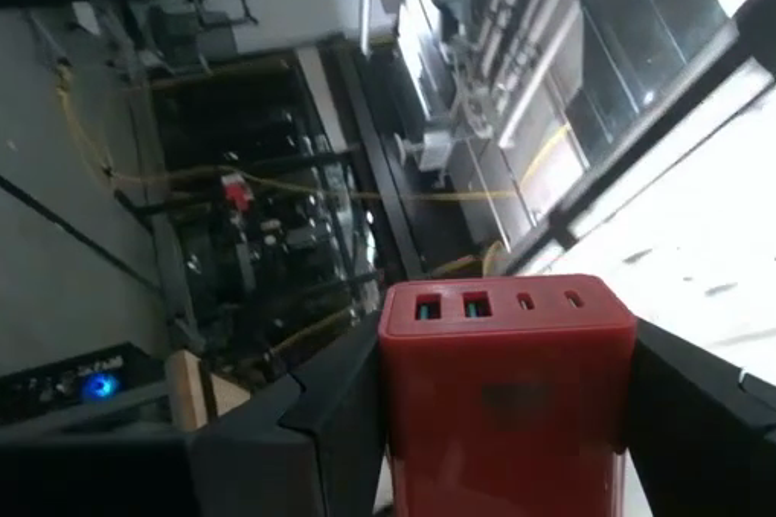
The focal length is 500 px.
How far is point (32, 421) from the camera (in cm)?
161.1
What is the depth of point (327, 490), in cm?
6.4
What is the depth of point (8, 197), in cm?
257.9
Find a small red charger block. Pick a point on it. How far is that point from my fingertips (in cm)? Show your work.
Where the fingertips would meet: pixel (506, 333), depth ≈ 11.0 cm
Small red charger block: pixel (506, 348), depth ≈ 8.2 cm
Ahead = object depth - fingertip depth = 8.2 - 11.0 = -2.8 cm
Right of the fingertips ≈ -0.2 cm
Down from the fingertips ≈ -0.2 cm
Distance = sqrt(ahead^2 + right^2 + down^2) = sqrt((-2.8)^2 + (-0.2)^2 + (-0.2)^2) = 2.8 cm
